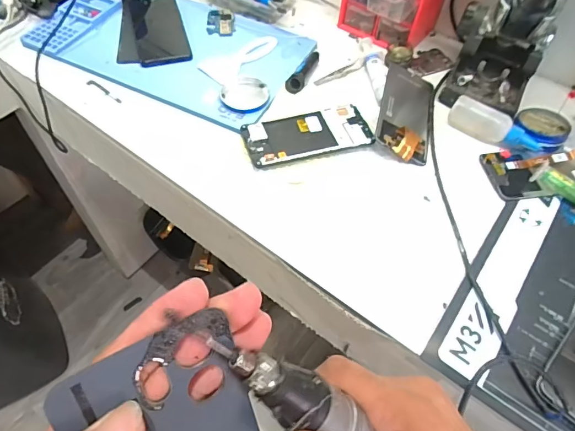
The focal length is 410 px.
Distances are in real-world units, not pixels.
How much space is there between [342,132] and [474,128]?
16.5cm

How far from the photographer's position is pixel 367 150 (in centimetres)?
49.8

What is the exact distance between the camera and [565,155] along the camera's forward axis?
493 mm

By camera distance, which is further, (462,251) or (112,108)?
(112,108)

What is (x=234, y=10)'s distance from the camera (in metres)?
0.639

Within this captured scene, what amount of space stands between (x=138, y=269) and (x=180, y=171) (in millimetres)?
872

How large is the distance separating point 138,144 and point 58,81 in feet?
0.552

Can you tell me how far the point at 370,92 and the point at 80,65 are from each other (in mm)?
392

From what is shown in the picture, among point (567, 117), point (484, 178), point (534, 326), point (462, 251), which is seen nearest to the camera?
point (534, 326)

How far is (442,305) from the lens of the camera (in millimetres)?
402

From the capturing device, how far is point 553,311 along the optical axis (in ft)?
1.317

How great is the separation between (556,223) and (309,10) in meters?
0.470

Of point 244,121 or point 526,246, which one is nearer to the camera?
point 526,246

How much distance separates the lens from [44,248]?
1315 mm

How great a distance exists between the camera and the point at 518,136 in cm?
50.6

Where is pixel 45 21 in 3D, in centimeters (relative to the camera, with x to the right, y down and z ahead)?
(-36.0, -28.8, 59.8)

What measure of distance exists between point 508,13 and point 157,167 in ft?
1.422

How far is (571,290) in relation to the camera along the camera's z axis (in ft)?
1.367

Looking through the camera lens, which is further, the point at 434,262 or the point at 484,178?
the point at 484,178

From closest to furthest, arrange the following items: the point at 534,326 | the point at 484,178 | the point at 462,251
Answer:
the point at 534,326
the point at 462,251
the point at 484,178

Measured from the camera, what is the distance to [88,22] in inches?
23.51

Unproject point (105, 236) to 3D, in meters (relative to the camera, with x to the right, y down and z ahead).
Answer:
(-0.471, 0.053, 1.043)

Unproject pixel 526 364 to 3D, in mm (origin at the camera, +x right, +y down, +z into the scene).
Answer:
(209, 131, 369)
